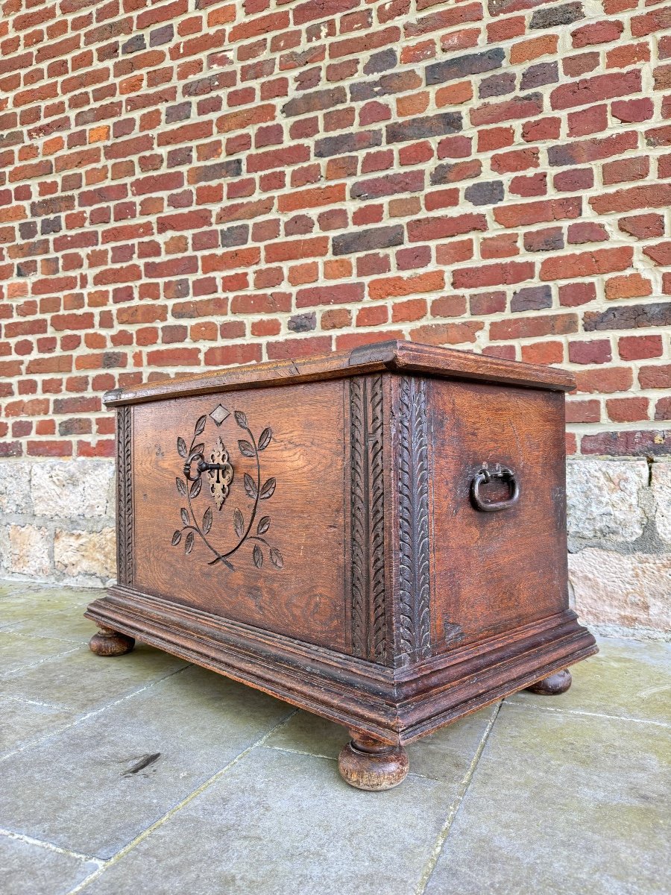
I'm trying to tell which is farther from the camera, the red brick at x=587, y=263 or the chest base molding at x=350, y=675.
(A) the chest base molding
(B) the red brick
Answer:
B
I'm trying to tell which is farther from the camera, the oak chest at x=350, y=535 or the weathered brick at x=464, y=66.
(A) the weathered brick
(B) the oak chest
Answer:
A
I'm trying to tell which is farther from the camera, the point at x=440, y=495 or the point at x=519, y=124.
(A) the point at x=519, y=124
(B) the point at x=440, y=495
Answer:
A
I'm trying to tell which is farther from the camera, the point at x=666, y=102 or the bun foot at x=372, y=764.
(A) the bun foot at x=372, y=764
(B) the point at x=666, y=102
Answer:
B
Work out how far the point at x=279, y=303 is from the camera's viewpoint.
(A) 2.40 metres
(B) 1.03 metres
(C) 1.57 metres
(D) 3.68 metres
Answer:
A
